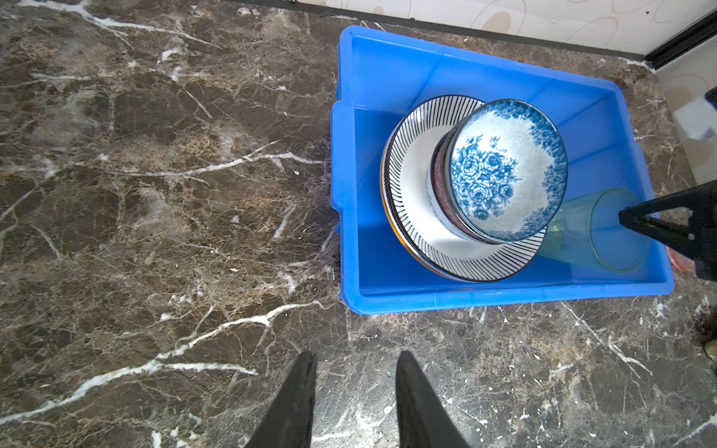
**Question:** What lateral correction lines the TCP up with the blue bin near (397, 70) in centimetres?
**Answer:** right by 4.9 cm

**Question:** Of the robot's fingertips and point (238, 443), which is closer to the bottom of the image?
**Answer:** point (238, 443)

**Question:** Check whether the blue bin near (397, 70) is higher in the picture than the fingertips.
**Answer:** yes

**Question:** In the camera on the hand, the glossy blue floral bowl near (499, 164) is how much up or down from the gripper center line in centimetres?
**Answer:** up by 2.2 cm

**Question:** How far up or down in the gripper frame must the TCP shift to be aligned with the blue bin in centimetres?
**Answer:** up by 10.5 cm

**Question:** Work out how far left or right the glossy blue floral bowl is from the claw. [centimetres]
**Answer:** right by 15.5 cm

